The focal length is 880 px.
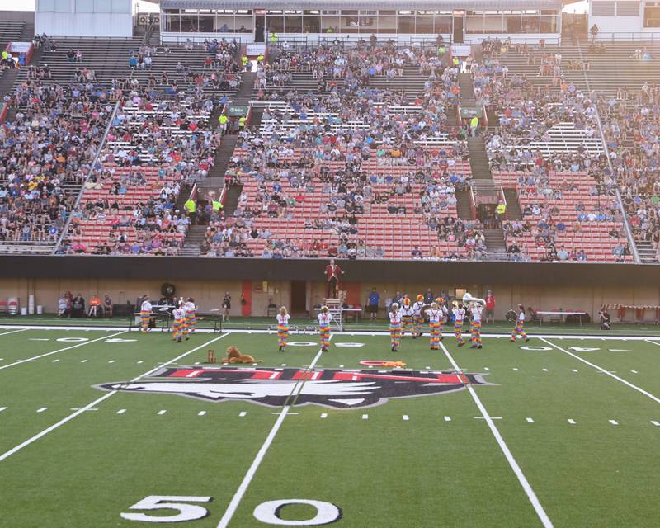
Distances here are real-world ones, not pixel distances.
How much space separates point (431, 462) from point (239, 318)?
28.2 m

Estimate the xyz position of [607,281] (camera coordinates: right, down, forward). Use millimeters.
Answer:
(12642, 808, 40000)

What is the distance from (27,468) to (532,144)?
134 feet

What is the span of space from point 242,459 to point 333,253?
27.7m

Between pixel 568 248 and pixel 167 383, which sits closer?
pixel 167 383

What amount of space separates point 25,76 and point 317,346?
1486 inches

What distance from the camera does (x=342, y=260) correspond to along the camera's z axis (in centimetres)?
4047

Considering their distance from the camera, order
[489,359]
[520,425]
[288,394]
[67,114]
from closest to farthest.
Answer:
[520,425], [288,394], [489,359], [67,114]

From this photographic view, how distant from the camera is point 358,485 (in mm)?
12219

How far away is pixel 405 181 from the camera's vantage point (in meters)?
46.2

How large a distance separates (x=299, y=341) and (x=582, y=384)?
11.9 meters

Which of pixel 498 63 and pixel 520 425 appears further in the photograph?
pixel 498 63

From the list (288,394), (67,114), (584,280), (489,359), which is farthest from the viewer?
(67,114)

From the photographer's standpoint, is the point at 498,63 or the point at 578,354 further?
the point at 498,63

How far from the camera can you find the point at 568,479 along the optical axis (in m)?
12.7

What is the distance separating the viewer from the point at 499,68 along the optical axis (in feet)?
186

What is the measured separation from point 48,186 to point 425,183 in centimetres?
1986

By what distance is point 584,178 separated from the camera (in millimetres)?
46438

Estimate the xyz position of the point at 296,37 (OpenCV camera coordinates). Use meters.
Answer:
(-2.34, -15.87, 61.56)

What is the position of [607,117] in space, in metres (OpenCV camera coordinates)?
(16.48, -8.70, 52.16)

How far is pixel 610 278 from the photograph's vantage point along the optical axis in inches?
1575

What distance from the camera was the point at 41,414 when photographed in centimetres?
1672

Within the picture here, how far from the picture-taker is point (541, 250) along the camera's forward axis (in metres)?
41.4
